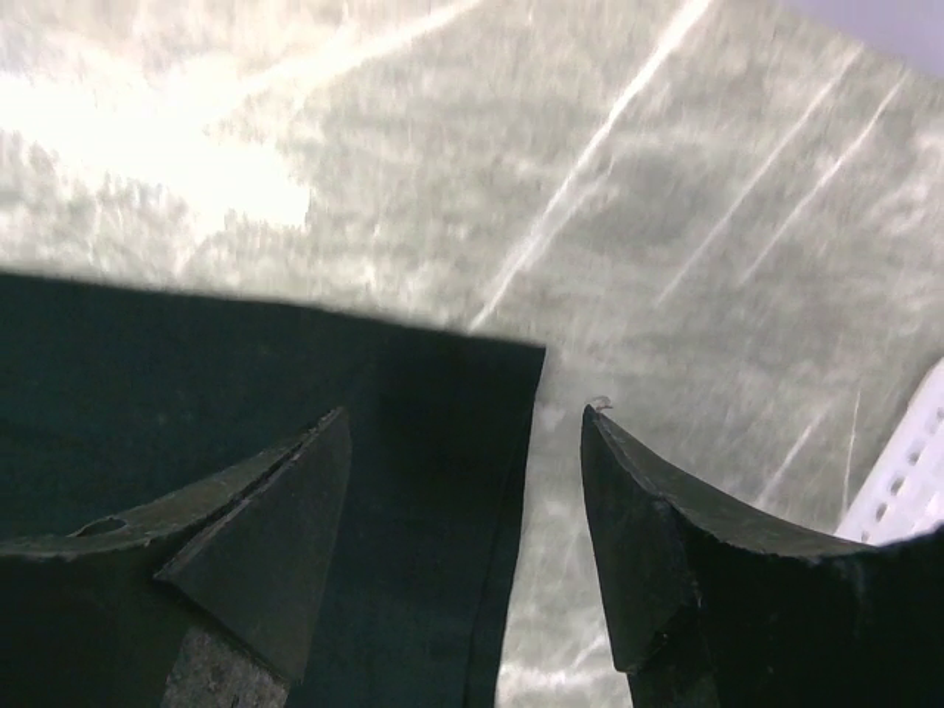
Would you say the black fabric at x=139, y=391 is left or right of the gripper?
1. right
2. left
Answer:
2.
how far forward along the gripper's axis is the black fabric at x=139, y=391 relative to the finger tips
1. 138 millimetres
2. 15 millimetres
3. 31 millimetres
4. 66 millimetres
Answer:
2.
